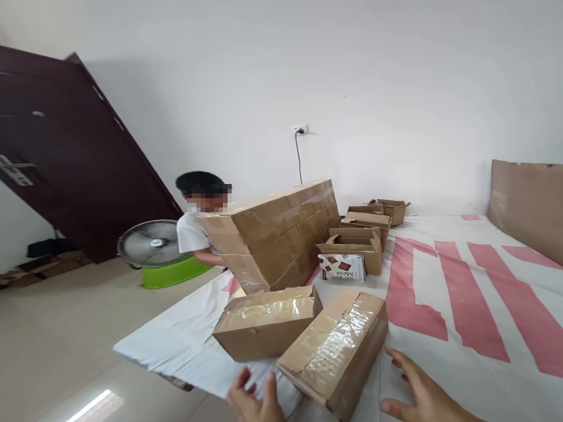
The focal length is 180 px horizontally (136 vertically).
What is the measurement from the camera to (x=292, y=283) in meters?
0.633

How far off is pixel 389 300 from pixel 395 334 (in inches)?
4.62

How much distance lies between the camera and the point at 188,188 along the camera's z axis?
48.93 inches

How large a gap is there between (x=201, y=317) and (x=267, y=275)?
37.6 centimetres

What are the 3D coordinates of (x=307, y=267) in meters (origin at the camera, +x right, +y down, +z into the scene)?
(0.099, 0.284, 0.706)

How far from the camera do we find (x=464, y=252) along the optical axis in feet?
1.811

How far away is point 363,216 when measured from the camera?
0.852 meters

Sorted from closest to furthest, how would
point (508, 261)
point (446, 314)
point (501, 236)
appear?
point (446, 314) → point (508, 261) → point (501, 236)

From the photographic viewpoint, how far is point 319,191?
80.9 centimetres

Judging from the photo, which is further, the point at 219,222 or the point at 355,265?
the point at 355,265

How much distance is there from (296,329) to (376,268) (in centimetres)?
35.9

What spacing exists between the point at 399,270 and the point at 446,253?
23.7 cm

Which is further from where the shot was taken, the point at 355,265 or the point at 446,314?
the point at 355,265

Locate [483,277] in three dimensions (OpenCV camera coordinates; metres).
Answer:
(0.637, 0.289, 0.413)

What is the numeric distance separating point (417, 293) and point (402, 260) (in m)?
0.202

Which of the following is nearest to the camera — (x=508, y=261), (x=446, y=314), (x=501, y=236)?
(x=446, y=314)

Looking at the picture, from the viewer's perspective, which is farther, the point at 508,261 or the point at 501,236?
the point at 501,236

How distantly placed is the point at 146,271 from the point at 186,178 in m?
1.777

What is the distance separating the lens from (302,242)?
0.684m

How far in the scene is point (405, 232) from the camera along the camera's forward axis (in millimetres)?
845

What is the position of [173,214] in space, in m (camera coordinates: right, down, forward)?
(-1.255, 0.065, 2.884)

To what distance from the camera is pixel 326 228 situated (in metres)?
0.863

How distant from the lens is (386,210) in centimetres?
93.6
